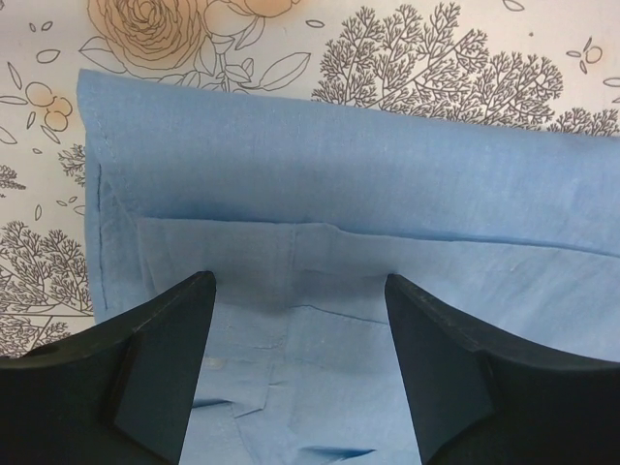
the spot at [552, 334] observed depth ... 7 inches
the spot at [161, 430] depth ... 4 inches
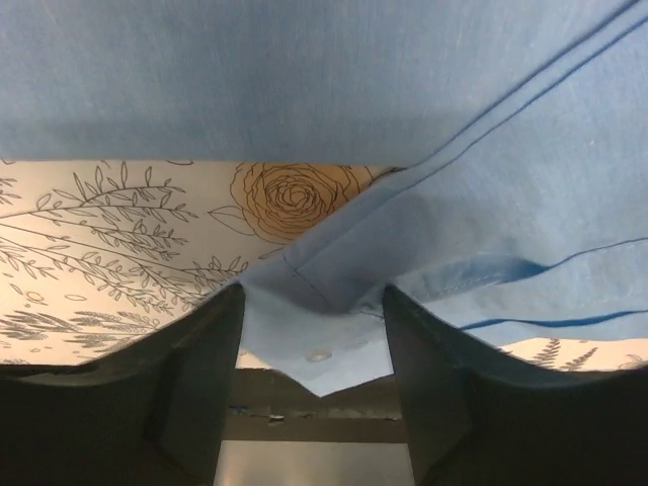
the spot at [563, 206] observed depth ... 4 inches
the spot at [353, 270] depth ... 5 inches
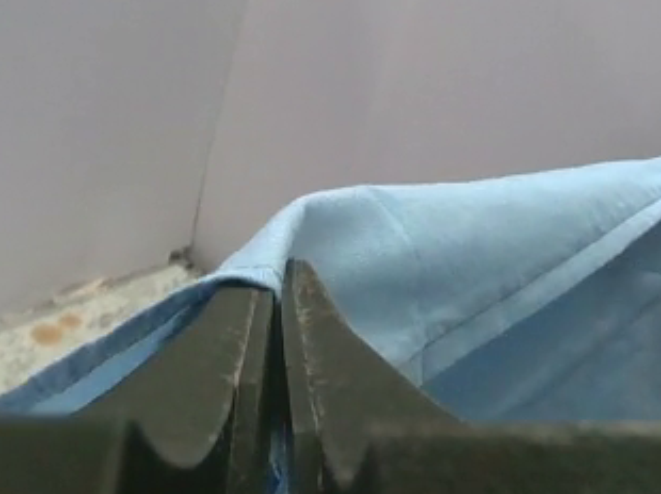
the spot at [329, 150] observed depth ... 43 inches
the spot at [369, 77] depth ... 40 inches
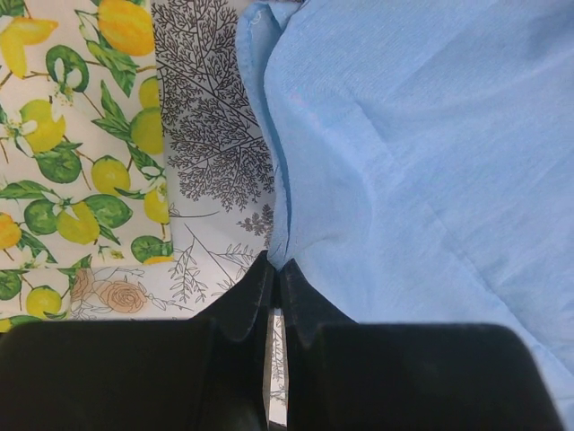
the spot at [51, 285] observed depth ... 8 inches
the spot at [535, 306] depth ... 10 inches
